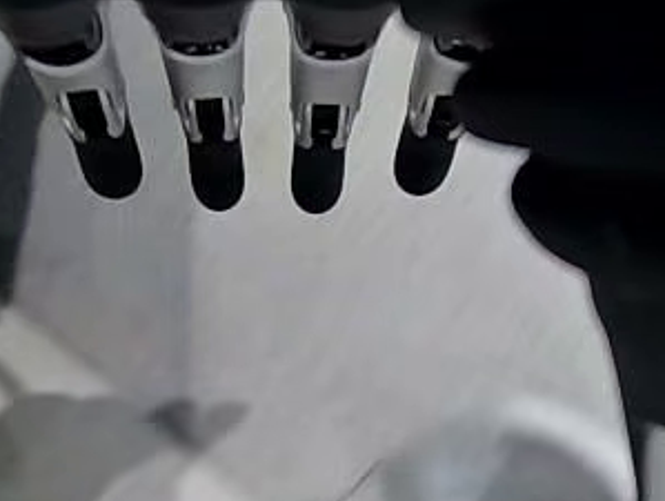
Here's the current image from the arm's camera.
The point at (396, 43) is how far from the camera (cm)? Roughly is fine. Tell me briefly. 26 cm or so.
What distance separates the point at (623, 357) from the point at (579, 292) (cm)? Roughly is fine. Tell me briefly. approx 17 cm
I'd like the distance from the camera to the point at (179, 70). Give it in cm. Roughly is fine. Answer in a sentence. I'd estimate 15 cm.
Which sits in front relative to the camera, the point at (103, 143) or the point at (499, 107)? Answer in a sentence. The point at (499, 107) is closer to the camera.
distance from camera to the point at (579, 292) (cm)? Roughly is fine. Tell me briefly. Maybe 24 cm.
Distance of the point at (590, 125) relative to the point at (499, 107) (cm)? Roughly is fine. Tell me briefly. roughly 1 cm
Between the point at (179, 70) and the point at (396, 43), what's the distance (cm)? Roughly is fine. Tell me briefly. roughly 13 cm
